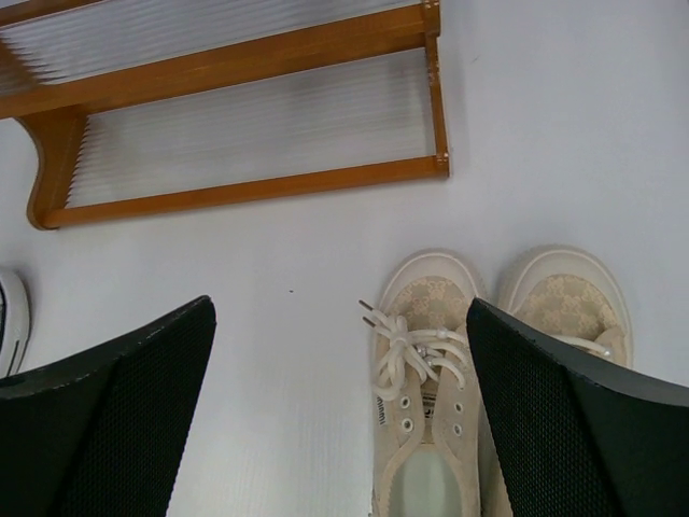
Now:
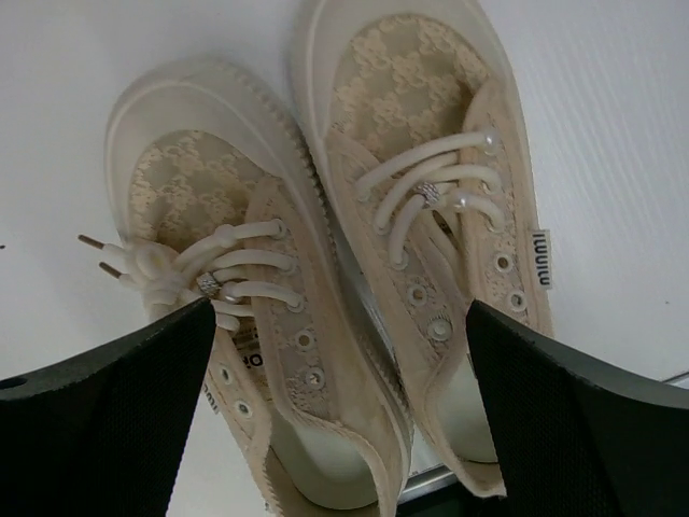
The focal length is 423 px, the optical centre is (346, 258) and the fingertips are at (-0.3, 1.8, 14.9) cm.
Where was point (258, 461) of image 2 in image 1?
[395, 465]
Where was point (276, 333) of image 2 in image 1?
[448, 393]
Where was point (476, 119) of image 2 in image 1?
[603, 341]
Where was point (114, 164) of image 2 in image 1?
[399, 276]
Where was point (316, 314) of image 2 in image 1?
[468, 399]
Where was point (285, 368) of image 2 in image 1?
[445, 414]
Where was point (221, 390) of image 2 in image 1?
[395, 410]
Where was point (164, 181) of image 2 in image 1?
[418, 295]
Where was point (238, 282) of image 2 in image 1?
[435, 358]
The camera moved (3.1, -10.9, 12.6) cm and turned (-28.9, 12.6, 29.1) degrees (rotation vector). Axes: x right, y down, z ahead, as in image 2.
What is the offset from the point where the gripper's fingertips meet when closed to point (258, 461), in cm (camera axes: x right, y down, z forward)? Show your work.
Same point in image 1: (395, 465)
Lens distortion: small
Without the rotation = (395, 465) rotated by (28.9, -12.6, -29.1) degrees = (337, 222)
Shift in y = 222 - 461 = -239 px
Pixels from centre = 222 - 258 = -36 px
Depth = (focal length · move down - pixels from centre · move ahead) / shift = (423 · (-10.9) - (-36) · 12.6) / (-239) = (-4610.7 - (-453.6)) / (-239) = -4157.1 / (-239) = 17.4 cm
Right of the camera = (x - centre x) · depth / focal length = (258 - 346) · 17.4 / 423 = -3.6 cm
Down from the camera = (y - centre y) · depth / focal length = (461 - 258) · 17.4 / 423 = 8.4 cm
From the fingertips = (right, down, depth) - fingertips = (-3.6, 8.4, 17.4) - (-0.3, 1.8, 14.9) = (-3.3, 6.6, 2.5) cm
Would closing now pinch that exact spot? no
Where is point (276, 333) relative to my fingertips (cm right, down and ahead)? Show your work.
Same point in image 1: (448, 393)
Lens distortion: small
Without the rotation = (448, 393) rotated by (28.9, -12.6, -29.1) degrees = (352, 140)
Shift in y = 140 - 333 = -193 px
Pixels from centre = 140 - 258 = -118 px
Depth = (focal length · move down - pixels from centre · move ahead) / shift = (423 · (-10.9) - (-118) · 12.6) / (-193) = (-4610.7 - (-1486.8)) / (-193) = -3123.9 / (-193) = 16.2 cm
Right of the camera = (x - centre x) · depth / focal length = (276 - 346) · 16.2 / 423 = -2.7 cm
Down from the camera = (y - centre y) · depth / focal length = (333 - 258) · 16.2 / 423 = 2.9 cm
From the fingertips = (right, down, depth) - fingertips = (-2.7, 2.9, 16.2) - (-0.3, 1.8, 14.9) = (-2.4, 1.1, 1.3) cm
Would closing now pinch that exact spot? maybe
